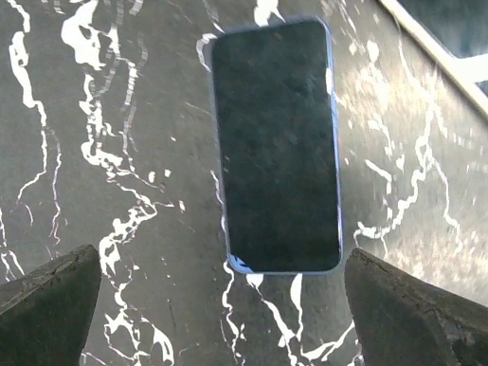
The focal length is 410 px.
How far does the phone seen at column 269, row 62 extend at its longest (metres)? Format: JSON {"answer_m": 0.144}
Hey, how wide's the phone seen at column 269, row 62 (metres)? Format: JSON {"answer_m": 0.069}
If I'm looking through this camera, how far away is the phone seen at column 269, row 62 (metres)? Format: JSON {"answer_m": 0.234}
